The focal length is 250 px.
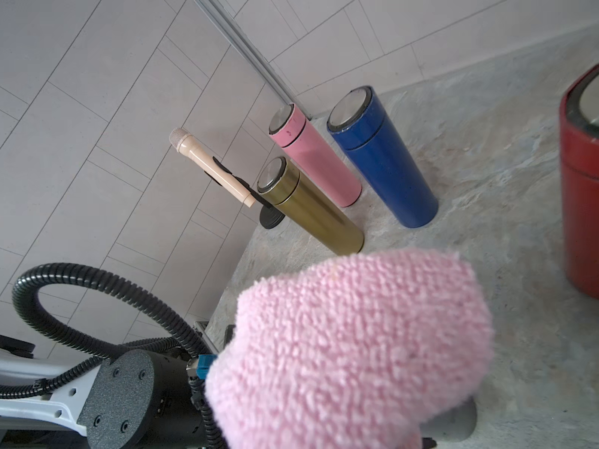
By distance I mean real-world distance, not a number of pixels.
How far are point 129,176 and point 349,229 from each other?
0.57m

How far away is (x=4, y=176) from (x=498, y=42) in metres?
0.98

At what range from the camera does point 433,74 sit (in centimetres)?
55.5

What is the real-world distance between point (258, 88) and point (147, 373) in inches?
32.33

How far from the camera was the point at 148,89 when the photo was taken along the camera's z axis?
649 mm

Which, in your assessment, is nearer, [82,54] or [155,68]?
[82,54]

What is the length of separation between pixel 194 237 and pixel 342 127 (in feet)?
1.99

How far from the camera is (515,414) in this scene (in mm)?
261

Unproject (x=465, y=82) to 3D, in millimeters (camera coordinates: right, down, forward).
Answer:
(321, -257, 514)

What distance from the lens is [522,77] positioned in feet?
1.44

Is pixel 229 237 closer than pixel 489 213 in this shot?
No

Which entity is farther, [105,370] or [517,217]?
[517,217]

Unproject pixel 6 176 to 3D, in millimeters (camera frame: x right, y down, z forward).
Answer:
(-617, -96, 515)

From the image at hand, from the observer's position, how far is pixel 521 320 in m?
0.29

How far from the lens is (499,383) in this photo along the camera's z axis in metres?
0.28

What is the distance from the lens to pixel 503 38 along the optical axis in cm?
45.5

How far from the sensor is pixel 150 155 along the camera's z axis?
2.196ft

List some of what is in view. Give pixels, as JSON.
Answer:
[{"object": "cloth", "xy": [352, 342]}]
